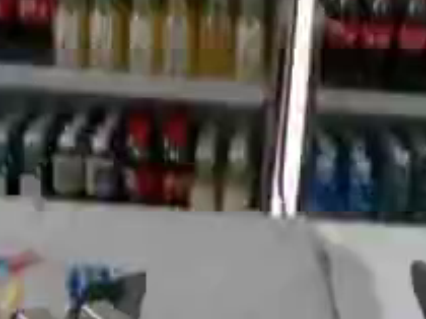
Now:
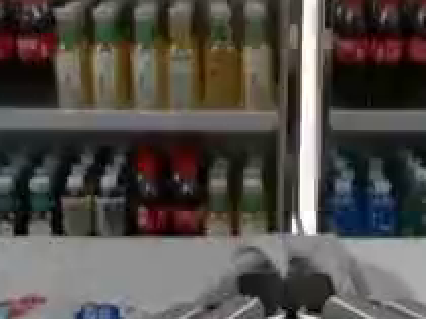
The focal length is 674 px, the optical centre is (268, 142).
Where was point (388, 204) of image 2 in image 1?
[368, 184]
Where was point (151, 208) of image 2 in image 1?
[139, 171]
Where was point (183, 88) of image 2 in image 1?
[177, 58]
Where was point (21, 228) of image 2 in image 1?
[12, 181]
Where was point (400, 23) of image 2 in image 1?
[392, 10]
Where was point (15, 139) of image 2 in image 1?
[10, 95]
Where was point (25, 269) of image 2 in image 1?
[20, 231]
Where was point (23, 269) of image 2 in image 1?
[18, 231]
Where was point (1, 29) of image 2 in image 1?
out of view
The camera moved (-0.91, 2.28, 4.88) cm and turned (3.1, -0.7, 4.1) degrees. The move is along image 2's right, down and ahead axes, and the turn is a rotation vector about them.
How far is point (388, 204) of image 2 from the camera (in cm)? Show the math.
Match in image 1: (368, 184)
Lens distortion: small
Corrected for the turn = (368, 184) rotated by (-3.1, 0.7, -4.1) degrees = (381, 213)
Parallax in y = 213 − 204 = 9 px, too small to triangulate
Depth ≈ 135.4 cm
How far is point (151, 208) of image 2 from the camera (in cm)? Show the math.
Match in image 1: (139, 171)
Lens distortion: small
Corrected for the turn = (139, 171) rotated by (-3.1, 0.7, -4.1) degrees = (151, 216)
Parallax in y = 216 − 208 = 8 px, too small to triangulate
Depth ≈ 134.3 cm
